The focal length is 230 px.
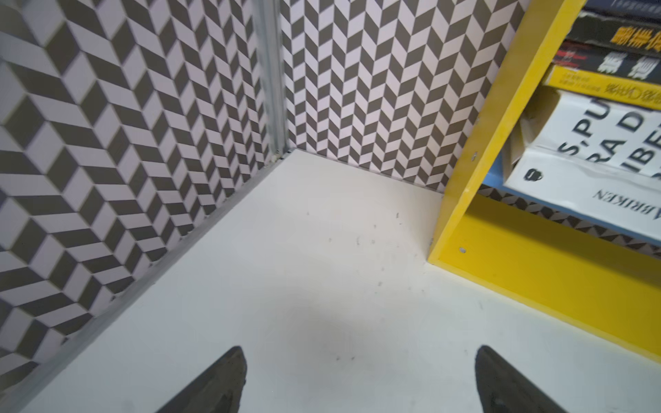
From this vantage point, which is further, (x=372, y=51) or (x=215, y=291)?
(x=372, y=51)

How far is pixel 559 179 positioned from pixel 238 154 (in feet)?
1.558

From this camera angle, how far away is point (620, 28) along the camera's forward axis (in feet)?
0.530

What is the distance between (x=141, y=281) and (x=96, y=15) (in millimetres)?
273

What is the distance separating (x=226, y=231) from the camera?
33.7 cm

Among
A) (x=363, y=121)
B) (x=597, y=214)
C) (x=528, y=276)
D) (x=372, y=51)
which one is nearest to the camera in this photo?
(x=597, y=214)

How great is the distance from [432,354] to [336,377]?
0.107 metres

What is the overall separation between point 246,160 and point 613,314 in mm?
632

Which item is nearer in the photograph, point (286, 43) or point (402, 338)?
point (402, 338)

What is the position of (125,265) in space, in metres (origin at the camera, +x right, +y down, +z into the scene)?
(-0.286, 0.057, 0.300)

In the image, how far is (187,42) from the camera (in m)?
0.300

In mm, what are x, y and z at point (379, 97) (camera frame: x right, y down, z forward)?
(65, -212, 433)

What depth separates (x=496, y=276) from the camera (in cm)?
32.2

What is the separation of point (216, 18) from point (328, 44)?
0.174 meters

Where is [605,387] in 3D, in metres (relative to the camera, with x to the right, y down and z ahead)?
(0.280, 0.171, 0.247)

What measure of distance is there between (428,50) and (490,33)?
84 millimetres

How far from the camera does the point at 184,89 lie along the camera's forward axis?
1.027 ft

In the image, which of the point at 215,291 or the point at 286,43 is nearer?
the point at 215,291

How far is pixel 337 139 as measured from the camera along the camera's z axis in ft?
1.672

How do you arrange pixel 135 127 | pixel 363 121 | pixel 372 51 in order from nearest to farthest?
pixel 135 127, pixel 372 51, pixel 363 121

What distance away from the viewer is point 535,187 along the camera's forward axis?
218 mm

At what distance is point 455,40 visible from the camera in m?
0.354

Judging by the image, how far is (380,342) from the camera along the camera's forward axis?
255 mm
